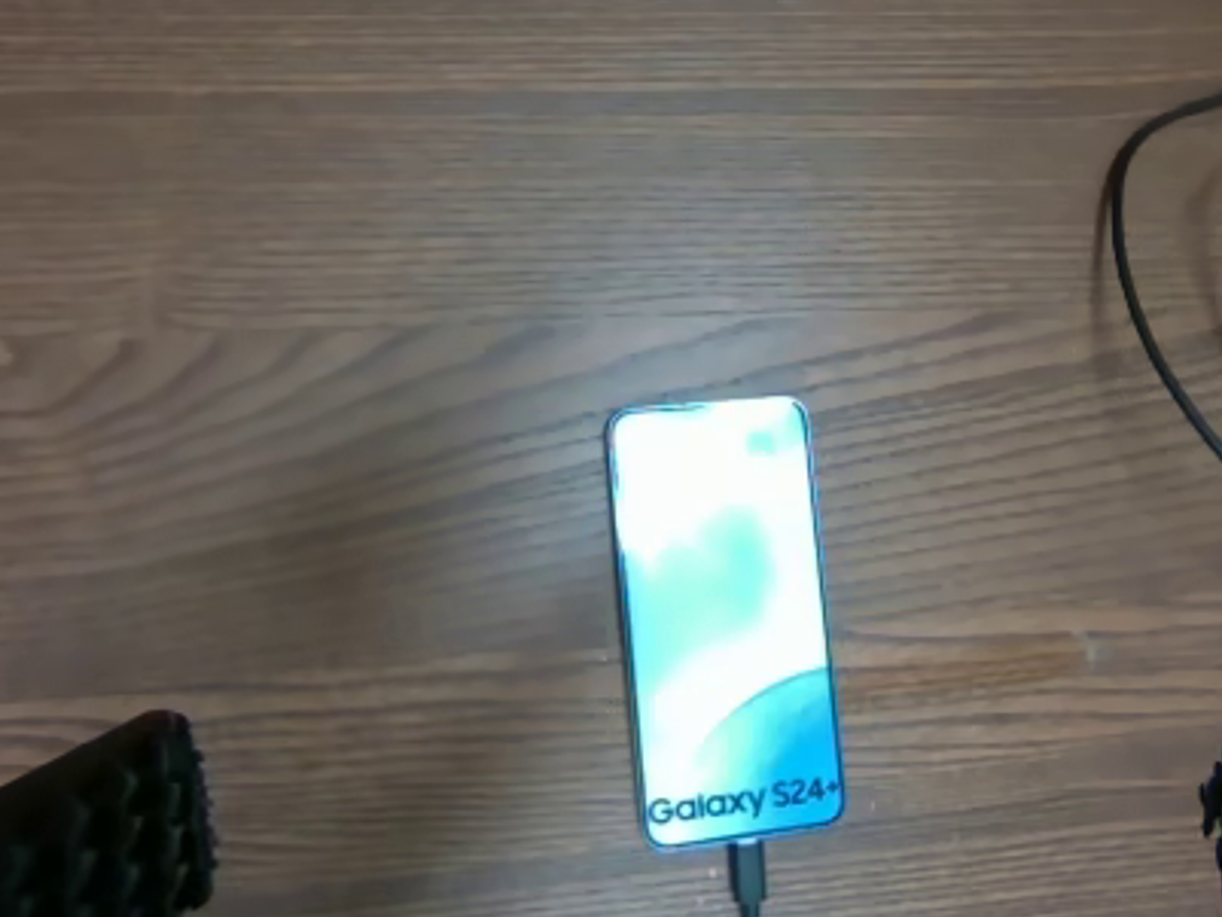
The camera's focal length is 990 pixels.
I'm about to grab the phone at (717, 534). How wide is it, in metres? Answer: 0.076
